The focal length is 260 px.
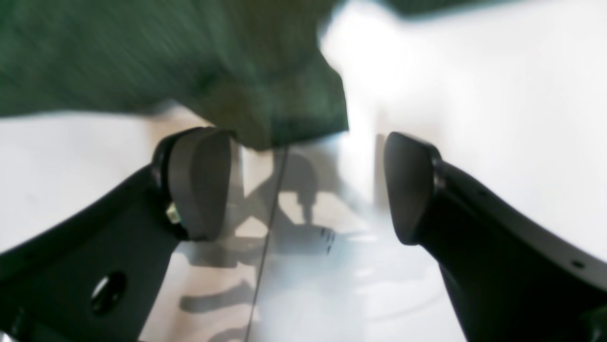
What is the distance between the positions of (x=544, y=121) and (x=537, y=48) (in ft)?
0.119

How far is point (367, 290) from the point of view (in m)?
0.163

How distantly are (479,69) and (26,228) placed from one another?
0.904 feet

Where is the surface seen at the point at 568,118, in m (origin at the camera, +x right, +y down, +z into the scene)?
(0.133, -0.027, 0.129)

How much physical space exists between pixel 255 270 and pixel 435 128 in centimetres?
13.4

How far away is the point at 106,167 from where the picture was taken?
146 millimetres

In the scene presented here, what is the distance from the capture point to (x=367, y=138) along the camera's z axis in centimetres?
13.9

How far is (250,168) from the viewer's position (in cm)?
14.5

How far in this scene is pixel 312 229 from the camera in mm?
155

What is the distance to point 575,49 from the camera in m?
0.121

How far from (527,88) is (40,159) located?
262 millimetres

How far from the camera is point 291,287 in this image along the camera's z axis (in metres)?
0.166

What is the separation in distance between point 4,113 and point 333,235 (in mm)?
195

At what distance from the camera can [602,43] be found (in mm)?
120

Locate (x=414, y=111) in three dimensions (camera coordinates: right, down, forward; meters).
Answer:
(0.057, -0.031, 0.134)

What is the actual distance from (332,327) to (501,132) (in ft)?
0.508

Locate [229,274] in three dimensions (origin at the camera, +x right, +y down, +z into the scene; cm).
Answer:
(-4.8, 6.6, 16.8)

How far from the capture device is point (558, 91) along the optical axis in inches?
4.95
